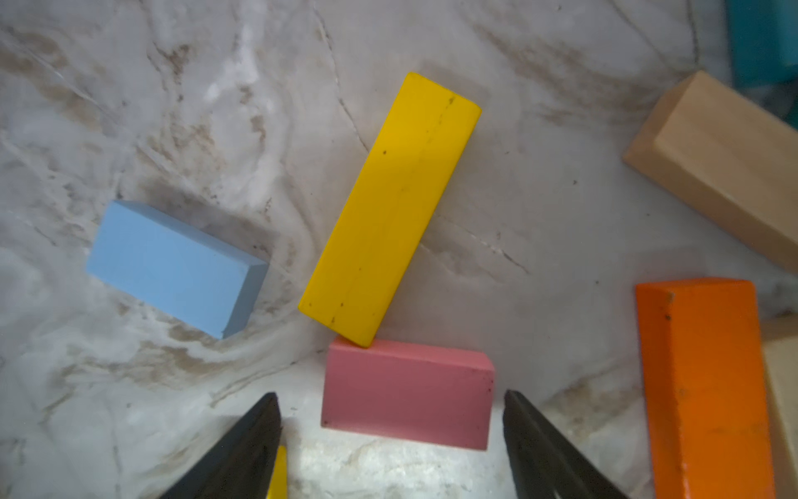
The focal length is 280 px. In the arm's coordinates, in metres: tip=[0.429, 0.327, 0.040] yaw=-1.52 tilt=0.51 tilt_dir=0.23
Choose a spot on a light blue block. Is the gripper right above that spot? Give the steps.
Light blue block: pixel (173, 268)
Going straight down, the gripper lands at: (395, 402)
Gap right in the image ~ -0.083 m
Gap up in the image ~ 0.042 m
Image right, in the arm's axes = (cos(yaw), sin(yaw)) = (cos(-1.52), sin(-1.52)) = (0.051, -0.999)
Image up, in the arm's axes = (-sin(yaw), cos(yaw)) = (0.999, 0.051)
Move = gap right * image right + gap up * image up = -0.083 * (0.051, -0.999) + 0.042 * (0.999, 0.051) = (0.038, 0.085) m
New position = tip + move = (0.429, 0.327) + (0.038, 0.085) = (0.467, 0.412) m
Distance to move = sqrt(0.038**2 + 0.085**2) = 0.093 m
Lined up (within 0.02 m)? 0.093 >= 0.02, so no
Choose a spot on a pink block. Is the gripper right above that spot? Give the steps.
Pink block: pixel (407, 388)
Going straight down, the gripper lands at: (395, 402)
Gap right in the image ~ 0.004 m
Gap up in the image ~ 0.005 m
Image right, in the arm's axes = (cos(yaw), sin(yaw)) = (cos(-1.52), sin(-1.52)) = (0.051, -0.999)
Image up, in the arm's axes = (-sin(yaw), cos(yaw)) = (0.999, 0.051)
Move = gap right * image right + gap up * image up = 0.004 * (0.051, -0.999) + 0.005 * (0.999, 0.051) = (0.005, -0.004) m
New position = tip + move = (0.429, 0.327) + (0.005, -0.004) = (0.434, 0.323) m
Distance to move = sqrt(0.005**2 + (-0.004)**2) = 0.006 m
Lined up (within 0.02 m)? 0.006 < 0.02, so yes
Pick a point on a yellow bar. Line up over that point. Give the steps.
Yellow bar: pixel (389, 207)
Going straight down, the gripper lands at: (395, 402)
Gap right in the image ~ -0.003 m
Gap up in the image ~ 0.064 m
Image right, in the arm's axes = (cos(yaw), sin(yaw)) = (cos(-1.52), sin(-1.52)) = (0.051, -0.999)
Image up, in the arm's axes = (-sin(yaw), cos(yaw)) = (0.999, 0.051)
Move = gap right * image right + gap up * image up = -0.003 * (0.051, -0.999) + 0.064 * (0.999, 0.051) = (0.064, 0.006) m
New position = tip + move = (0.429, 0.327) + (0.064, 0.006) = (0.493, 0.333) m
Distance to move = sqrt(0.064**2 + 0.006**2) = 0.064 m
Already lined up (within 0.02 m)? 0.064 >= 0.02, so no
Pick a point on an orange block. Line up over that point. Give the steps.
Orange block: pixel (707, 388)
Going straight down, the gripper lands at: (395, 402)
Gap right in the image ~ 0.105 m
Gap up in the image ~ 0.008 m
Image right, in the arm's axes = (cos(yaw), sin(yaw)) = (cos(-1.52), sin(-1.52)) = (0.051, -0.999)
Image up, in the arm's axes = (-sin(yaw), cos(yaw)) = (0.999, 0.051)
Move = gap right * image right + gap up * image up = 0.105 * (0.051, -0.999) + 0.008 * (0.999, 0.051) = (0.013, -0.104) m
New position = tip + move = (0.429, 0.327) + (0.013, -0.104) = (0.442, 0.223) m
Distance to move = sqrt(0.013**2 + (-0.104)**2) = 0.105 m
Already lined up (within 0.02 m)? 0.105 >= 0.02, so no
